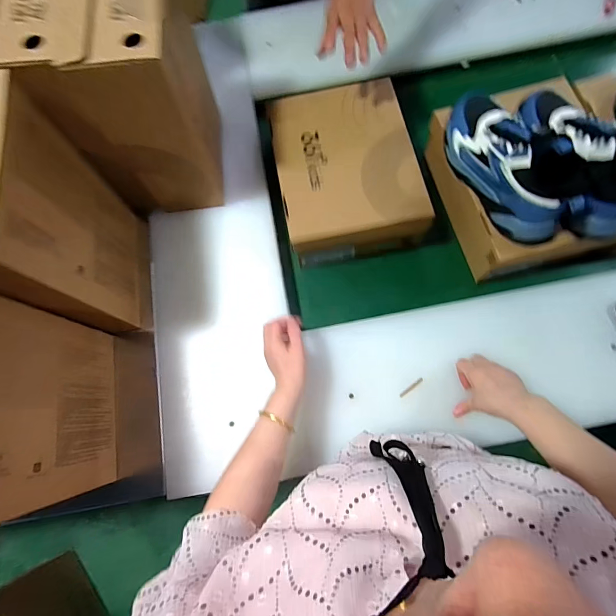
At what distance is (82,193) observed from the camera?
0.529m

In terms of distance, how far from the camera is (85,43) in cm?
41.0

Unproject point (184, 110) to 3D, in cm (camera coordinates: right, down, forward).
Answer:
(-17.4, -28.1, 49.4)

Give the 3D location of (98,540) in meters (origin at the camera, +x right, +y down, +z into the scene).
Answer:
(-0.747, 0.828, 1.245)

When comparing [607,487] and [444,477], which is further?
[607,487]

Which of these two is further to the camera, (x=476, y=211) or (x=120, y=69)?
(x=476, y=211)

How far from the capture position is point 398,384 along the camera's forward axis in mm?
591

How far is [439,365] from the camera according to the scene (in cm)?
59.8

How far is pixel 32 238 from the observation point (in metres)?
0.411

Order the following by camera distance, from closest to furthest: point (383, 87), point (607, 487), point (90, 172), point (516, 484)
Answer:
point (516, 484) < point (607, 487) < point (90, 172) < point (383, 87)

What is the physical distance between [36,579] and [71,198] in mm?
1141

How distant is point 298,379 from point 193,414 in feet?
0.699

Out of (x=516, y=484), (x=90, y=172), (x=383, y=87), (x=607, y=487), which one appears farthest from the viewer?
(x=383, y=87)

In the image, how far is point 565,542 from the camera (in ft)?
0.683

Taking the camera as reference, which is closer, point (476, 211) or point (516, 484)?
point (516, 484)

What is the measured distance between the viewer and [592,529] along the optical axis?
210 mm

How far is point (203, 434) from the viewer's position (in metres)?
0.584

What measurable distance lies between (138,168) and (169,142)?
7.6 cm

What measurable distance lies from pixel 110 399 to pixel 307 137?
576mm

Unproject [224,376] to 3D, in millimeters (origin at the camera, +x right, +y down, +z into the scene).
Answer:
(-148, 121, 618)

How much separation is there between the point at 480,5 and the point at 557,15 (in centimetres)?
16.5

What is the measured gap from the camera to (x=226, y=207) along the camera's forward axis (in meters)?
0.692

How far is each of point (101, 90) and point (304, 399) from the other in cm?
52.5
